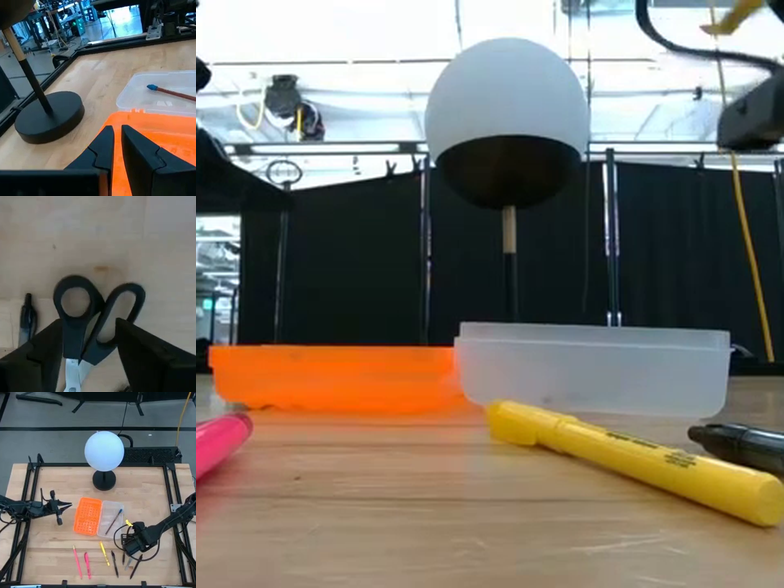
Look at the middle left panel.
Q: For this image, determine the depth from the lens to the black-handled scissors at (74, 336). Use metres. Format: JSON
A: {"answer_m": 0.139}
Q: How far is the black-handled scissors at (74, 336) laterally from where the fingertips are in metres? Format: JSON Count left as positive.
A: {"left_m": 0.009}
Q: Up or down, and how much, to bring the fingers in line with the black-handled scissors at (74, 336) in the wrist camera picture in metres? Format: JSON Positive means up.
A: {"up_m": -0.024}
